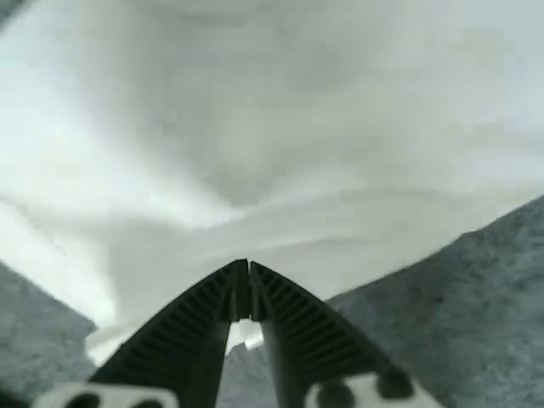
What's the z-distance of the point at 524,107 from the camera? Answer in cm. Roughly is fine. approx. 14 cm
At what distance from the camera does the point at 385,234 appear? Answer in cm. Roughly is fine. approx. 16 cm
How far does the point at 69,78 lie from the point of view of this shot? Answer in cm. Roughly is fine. approx. 13 cm
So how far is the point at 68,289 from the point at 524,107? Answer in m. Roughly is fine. approx. 0.19 m
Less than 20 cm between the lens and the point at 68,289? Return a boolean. true
